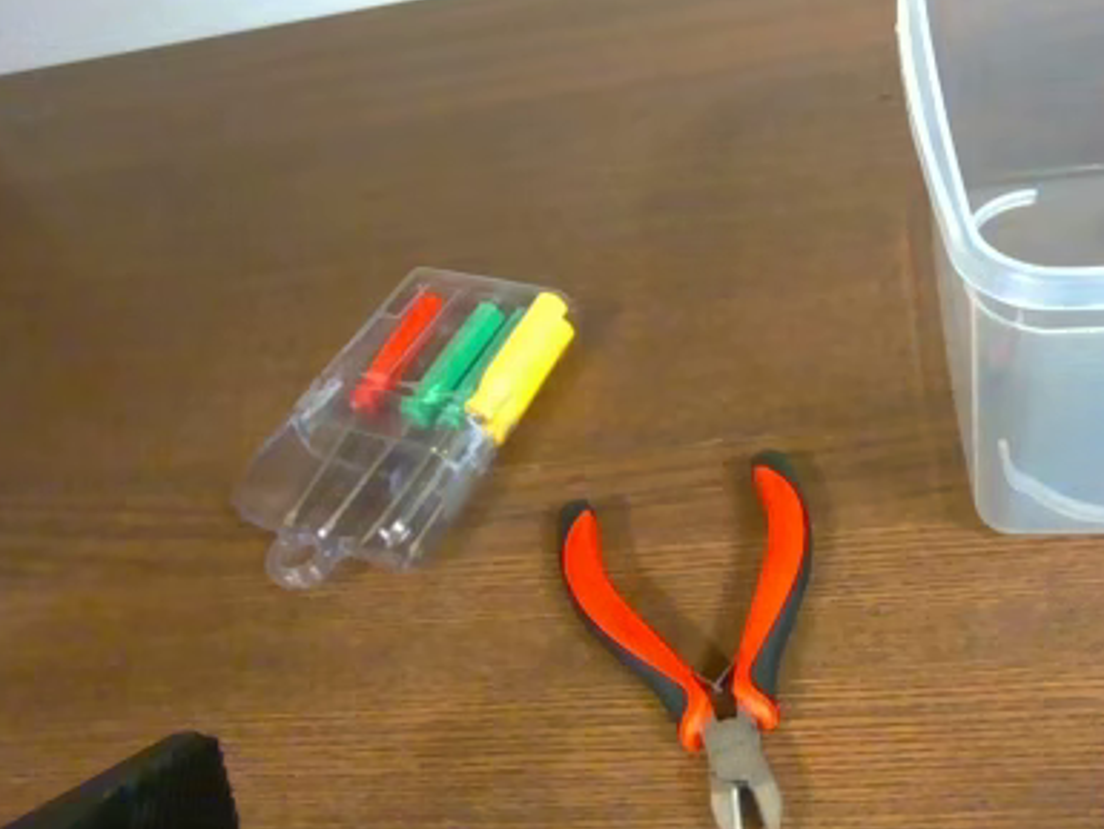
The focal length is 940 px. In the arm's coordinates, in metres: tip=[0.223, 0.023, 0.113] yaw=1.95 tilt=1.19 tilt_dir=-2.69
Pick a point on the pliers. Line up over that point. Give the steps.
Pliers: pixel (712, 732)
Where the gripper would land: below the picture
Error right in the picture ≈ -0.011 m
Error up in the picture ≈ 0.058 m
Picture right, in the arm's axes = (cos(yaw), sin(yaw)) = (cos(1.95), sin(1.95)) = (-0.370, 0.929)
Picture up, in the arm's axes = (-sin(yaw), cos(yaw)) = (-0.929, -0.370)
Move = error right · picture right + error up · picture up = -0.011 · (-0.370, 0.929) + 0.058 · (-0.929, -0.370) = (-0.050, -0.032) m
Target = tip + move = (0.223, 0.023) + (-0.050, -0.032) = (0.173, -0.009) m
Distance to move = √((-0.050)² + (-0.032)²) = 0.059 m
Lined up before the move (within 0.02 m)? 0.059 ≥ 0.02, so no
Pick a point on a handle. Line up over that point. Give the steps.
Handle: pixel (603, 609)
Where the gripper would land: below the picture
Error right in the picture ≈ -0.039 m
Error up in the picture ≈ 0.094 m
Picture right, in the arm's axes = (cos(yaw), sin(yaw)) = (cos(1.95), sin(1.95)) = (-0.370, 0.929)
Picture up, in the arm's axes = (-sin(yaw), cos(yaw)) = (-0.929, -0.370)
Move = error right · picture right + error up · picture up = -0.039 · (-0.370, 0.929) + 0.094 · (-0.929, -0.370) = (-0.073, -0.071) m
Target = tip + move = (0.223, 0.023) + (-0.073, -0.071) = (0.150, -0.048) m
Distance to move = √((-0.073)² + (-0.071)²) = 0.102 m
Lined up before the move (within 0.02 m)? 0.102 ≥ 0.02, so no
